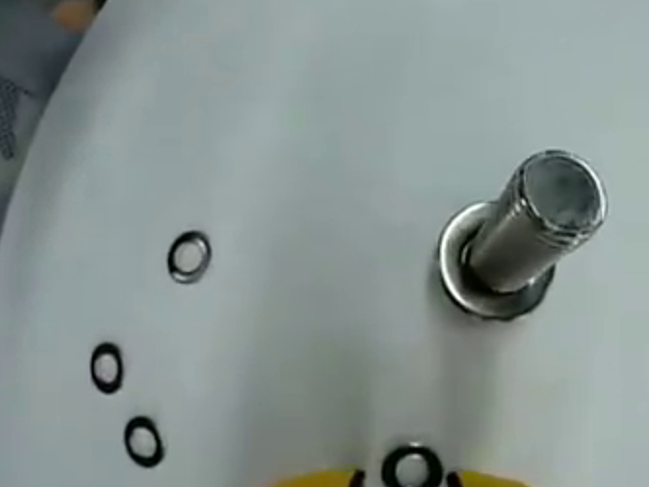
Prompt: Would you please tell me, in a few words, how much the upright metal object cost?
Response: Sorry, the photo can't tell

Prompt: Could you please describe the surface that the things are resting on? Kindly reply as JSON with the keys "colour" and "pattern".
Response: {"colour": "white", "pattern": "plain"}

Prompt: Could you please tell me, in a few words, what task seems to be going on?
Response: Picking up a small ring

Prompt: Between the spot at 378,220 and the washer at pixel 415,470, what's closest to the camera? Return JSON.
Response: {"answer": "washer at pixel 415,470"}

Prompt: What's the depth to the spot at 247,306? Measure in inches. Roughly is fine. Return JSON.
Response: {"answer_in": 5}

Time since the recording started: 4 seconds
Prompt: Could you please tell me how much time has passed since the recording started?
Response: It has been 4 seconds since the recording started.

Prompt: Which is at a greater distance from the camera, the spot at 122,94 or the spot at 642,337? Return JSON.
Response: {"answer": "spot at 122,94"}

